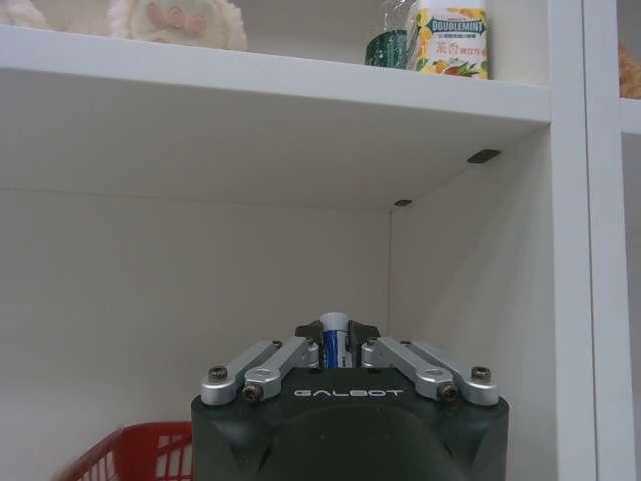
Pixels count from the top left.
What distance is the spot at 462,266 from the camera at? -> 10.3 in
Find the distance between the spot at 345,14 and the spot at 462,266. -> 12.9 in
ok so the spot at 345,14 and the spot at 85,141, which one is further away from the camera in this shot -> the spot at 345,14
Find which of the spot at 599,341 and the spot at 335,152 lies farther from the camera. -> the spot at 335,152
